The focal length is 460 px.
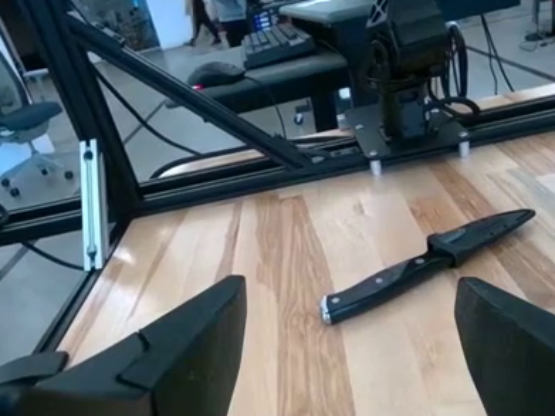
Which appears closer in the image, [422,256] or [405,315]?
[405,315]

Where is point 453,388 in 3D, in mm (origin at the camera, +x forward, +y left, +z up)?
(258, -102, -104)

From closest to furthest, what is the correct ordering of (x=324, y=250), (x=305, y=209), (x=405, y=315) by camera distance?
1. (x=405, y=315)
2. (x=324, y=250)
3. (x=305, y=209)

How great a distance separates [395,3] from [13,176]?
150.96 inches

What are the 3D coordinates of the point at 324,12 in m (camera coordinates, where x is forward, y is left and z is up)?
(0.912, -0.093, 0.386)

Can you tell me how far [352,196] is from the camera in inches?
19.72

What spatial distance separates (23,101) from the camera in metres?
3.60

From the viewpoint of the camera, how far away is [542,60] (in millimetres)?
3564

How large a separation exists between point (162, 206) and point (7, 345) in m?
1.66

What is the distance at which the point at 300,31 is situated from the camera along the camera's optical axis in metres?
1.06

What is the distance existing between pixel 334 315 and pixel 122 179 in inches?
13.65

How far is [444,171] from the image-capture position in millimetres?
506

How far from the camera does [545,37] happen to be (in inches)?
162.84

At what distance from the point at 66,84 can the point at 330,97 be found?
521mm

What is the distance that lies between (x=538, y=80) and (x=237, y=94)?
10.132 ft

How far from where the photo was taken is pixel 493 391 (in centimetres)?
8.5

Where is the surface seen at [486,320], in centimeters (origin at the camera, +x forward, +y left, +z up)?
(8.8, -4.1, -2.2)

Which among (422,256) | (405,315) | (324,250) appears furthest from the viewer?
(324,250)

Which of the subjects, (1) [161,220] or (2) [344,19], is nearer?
(1) [161,220]

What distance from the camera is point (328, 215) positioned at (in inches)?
18.81

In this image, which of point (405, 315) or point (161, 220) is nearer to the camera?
point (405, 315)

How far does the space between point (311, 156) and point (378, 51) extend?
5.62 inches

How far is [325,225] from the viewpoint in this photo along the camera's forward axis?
18.16 inches
